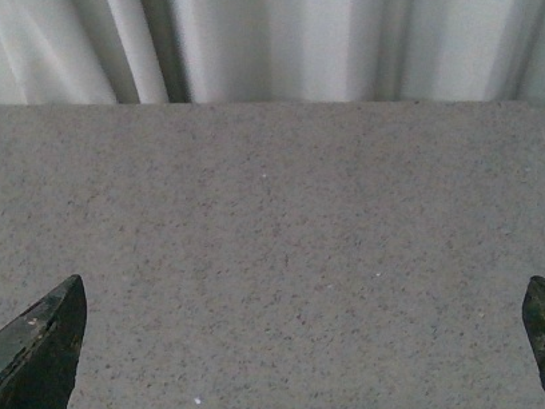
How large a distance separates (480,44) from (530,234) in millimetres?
185

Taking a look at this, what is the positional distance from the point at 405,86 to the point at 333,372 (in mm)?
338

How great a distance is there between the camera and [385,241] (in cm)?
40.6

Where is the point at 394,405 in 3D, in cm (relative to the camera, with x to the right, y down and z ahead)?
(7.2, 11.8, 32.4)

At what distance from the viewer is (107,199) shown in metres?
0.446

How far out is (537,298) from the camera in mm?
99

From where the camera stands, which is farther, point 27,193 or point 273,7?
point 273,7

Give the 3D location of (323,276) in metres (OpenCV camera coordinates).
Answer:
(0.036, 0.051, 0.386)

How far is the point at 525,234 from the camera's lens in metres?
0.405

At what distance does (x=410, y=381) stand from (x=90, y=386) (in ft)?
0.653

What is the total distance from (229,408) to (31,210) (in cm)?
24.2

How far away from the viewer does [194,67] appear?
1.698 feet

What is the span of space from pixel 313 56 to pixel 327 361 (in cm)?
30.4

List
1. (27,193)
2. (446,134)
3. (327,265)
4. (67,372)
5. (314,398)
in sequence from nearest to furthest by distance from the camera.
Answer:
1. (67,372)
2. (314,398)
3. (327,265)
4. (27,193)
5. (446,134)

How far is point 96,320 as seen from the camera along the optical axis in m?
0.369

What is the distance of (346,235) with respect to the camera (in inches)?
16.13

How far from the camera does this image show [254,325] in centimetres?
36.2

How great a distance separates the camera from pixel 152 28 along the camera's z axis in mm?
513

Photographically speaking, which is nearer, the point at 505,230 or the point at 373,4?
the point at 505,230

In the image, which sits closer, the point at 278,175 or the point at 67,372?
the point at 67,372

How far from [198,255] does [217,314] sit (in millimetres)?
53

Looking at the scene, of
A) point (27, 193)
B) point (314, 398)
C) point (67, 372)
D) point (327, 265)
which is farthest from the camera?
point (27, 193)

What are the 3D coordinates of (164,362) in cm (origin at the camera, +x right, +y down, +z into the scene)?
(-6.9, 10.2, 34.6)
